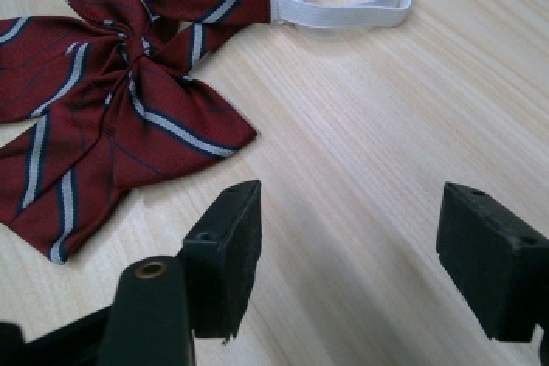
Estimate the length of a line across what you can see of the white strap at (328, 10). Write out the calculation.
Actual size ~ 6.7 cm
Edges: (272, 10), (408, 10)
Apparent size = 408 - 272 = 136 px
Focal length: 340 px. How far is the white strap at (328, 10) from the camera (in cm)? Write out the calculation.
Distance from the camera = focal length * actual size / apparent size = 340 * 6.7 / 136 = 16.8 cm
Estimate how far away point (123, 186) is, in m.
0.134
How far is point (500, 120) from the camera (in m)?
0.146
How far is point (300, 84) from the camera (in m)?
0.158
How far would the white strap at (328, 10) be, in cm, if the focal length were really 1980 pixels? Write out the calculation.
Distance from the camera = focal length * actual size / apparent size = 1980 * 6.7 / 136 = 97.5 cm
